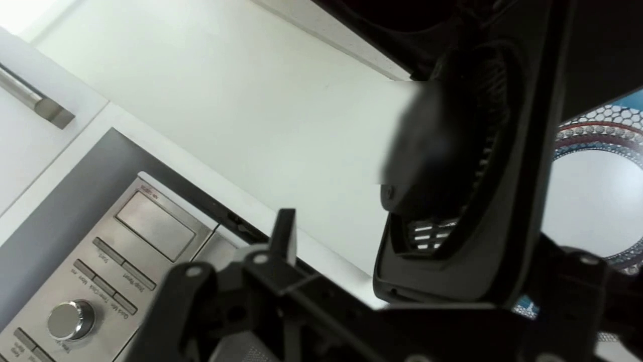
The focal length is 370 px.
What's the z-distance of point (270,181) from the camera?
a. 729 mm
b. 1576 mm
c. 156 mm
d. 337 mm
a
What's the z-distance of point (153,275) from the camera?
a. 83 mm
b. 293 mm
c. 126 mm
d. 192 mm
b
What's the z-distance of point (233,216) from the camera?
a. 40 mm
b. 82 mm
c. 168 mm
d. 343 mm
d
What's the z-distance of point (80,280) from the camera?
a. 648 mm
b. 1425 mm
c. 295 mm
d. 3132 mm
c
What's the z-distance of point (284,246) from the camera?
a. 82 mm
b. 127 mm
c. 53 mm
b
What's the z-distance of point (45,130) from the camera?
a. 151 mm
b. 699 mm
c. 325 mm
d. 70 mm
c
